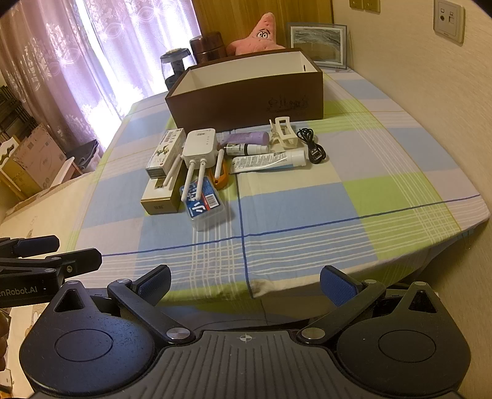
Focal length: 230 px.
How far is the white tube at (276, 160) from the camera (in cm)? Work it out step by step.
Real span ≈ 14.3 cm
Edges: (230, 167), (307, 156)
Apparent span = √((307 - 230)² + (167 - 156)²) = 78 px
Depth = focal length × real span / apparent span = 230 × 14.3 / 78 = 42.2 cm
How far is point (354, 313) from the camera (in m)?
0.07
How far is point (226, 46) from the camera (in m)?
0.68
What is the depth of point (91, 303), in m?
0.06
